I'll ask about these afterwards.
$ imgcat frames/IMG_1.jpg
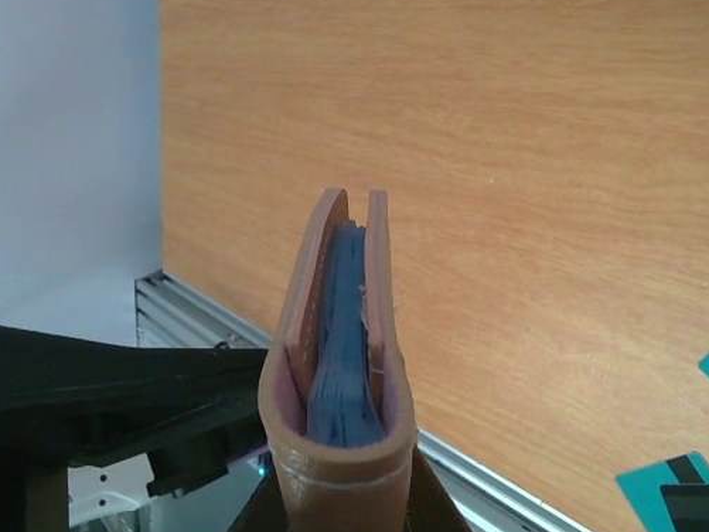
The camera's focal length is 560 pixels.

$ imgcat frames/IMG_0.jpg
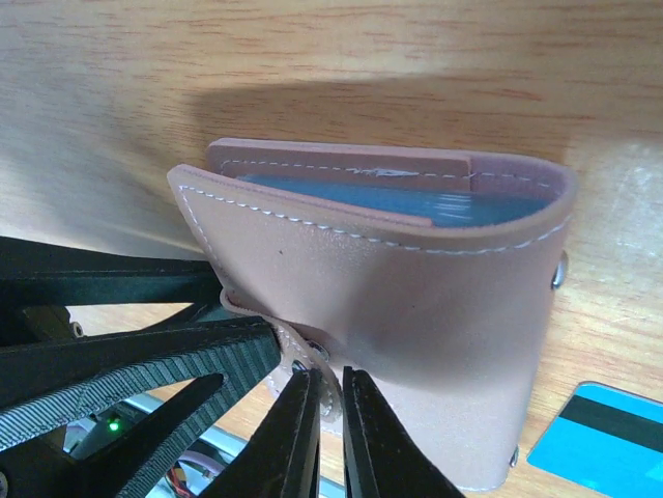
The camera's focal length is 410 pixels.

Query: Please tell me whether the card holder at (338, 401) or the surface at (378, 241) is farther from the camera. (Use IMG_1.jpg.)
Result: the surface at (378, 241)
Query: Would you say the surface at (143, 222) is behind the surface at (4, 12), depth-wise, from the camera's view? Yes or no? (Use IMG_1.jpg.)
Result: yes
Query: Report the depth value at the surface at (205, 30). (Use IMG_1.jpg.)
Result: 55.7 centimeters
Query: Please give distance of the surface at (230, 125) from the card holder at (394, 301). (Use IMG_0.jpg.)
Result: 5.1 centimeters
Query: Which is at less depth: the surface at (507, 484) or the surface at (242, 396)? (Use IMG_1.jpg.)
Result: the surface at (242, 396)
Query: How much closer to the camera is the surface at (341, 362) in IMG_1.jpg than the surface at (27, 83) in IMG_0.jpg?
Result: 3.8 centimeters
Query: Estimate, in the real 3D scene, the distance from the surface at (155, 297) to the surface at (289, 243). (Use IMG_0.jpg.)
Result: 5.9 centimeters
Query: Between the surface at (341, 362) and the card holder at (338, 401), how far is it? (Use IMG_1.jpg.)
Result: 0.7 centimeters
